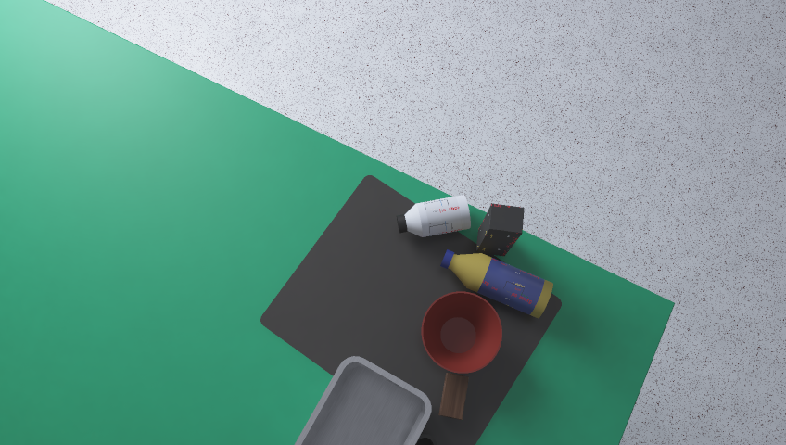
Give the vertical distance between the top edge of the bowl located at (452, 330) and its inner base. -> 5.6 cm
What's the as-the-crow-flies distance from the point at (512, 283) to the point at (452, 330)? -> 12.6 cm
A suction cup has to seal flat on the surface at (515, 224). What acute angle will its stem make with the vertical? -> 0 deg
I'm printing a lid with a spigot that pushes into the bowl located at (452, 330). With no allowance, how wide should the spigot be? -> 12.0 cm
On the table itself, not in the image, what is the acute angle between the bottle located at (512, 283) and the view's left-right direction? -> 24 deg
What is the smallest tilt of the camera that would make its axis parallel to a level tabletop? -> 75 deg
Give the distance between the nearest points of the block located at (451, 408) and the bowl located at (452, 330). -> 1.9 cm
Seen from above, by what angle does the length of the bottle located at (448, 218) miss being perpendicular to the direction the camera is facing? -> 11 deg
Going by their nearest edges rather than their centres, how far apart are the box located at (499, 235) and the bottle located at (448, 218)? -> 1.6 cm
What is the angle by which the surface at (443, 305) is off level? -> 62 deg
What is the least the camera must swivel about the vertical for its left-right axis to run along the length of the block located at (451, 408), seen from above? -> 79 deg
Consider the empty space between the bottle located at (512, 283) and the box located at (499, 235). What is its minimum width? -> 0.8 cm
